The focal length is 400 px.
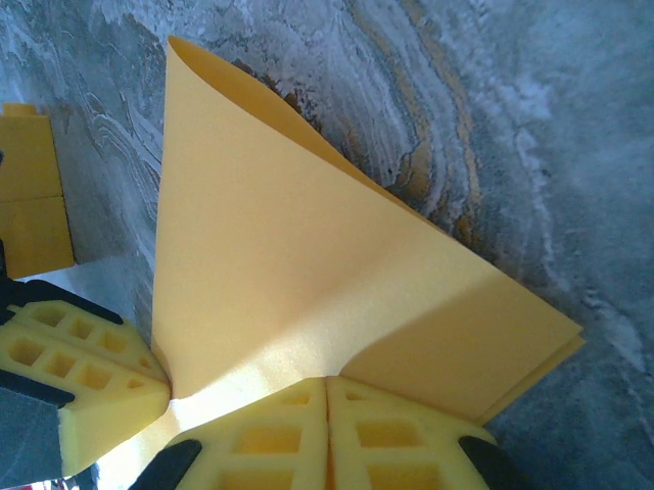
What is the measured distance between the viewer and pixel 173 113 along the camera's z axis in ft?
0.322

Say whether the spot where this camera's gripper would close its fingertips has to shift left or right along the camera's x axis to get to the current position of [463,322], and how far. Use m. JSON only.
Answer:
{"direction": "right", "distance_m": 0.021}

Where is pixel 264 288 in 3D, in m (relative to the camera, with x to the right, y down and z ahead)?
(-0.016, 0.011, 0.099)

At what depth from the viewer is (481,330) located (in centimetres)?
6.4

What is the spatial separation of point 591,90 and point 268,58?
0.060m

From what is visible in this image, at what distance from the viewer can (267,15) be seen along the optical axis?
8.1cm

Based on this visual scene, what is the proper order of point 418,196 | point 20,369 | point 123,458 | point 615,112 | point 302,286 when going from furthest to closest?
point 123,458
point 20,369
point 302,286
point 418,196
point 615,112

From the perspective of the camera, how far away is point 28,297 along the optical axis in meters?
0.153

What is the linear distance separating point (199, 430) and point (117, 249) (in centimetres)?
12.3

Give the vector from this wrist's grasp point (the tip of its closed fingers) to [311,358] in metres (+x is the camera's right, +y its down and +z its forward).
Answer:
(-0.005, -0.009, 0.001)

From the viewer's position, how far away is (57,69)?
166 mm

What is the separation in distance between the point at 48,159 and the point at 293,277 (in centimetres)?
16.7

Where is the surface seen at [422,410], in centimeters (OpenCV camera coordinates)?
(1.7, 3.0, 7.2)

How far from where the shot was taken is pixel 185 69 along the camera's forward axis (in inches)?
3.50

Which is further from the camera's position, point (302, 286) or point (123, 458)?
point (123, 458)

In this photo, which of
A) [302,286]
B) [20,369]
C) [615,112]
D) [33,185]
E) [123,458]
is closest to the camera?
[615,112]

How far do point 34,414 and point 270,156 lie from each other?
0.390ft

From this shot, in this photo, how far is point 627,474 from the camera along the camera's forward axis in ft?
0.181

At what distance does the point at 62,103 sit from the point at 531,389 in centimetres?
20.0

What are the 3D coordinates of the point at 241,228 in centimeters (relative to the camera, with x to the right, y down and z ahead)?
(-2.1, -0.4, 9.6)

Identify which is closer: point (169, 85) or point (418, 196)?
point (418, 196)

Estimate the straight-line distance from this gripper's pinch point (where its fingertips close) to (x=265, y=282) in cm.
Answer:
3.1

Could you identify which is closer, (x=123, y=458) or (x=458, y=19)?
(x=458, y=19)

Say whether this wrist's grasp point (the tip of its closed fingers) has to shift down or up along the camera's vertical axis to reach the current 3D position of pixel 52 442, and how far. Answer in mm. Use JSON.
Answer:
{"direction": "down", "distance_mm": 31}

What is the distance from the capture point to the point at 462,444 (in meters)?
0.061

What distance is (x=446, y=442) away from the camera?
61mm

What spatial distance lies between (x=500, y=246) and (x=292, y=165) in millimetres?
41
